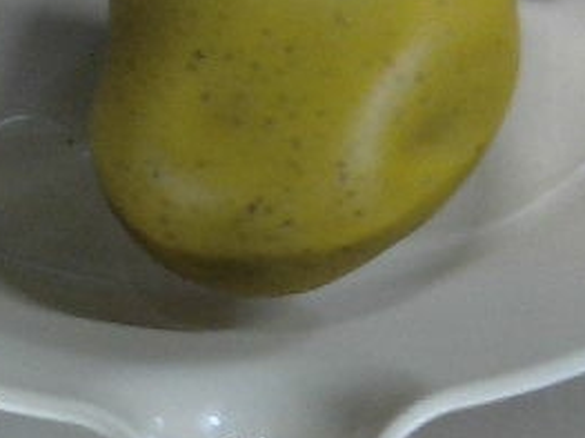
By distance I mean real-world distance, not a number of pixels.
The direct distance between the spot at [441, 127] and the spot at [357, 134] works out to 1.6 centimetres.
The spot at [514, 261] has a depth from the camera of 21.2 centimetres.
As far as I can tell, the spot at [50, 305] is 20.9 centimetres from the camera.
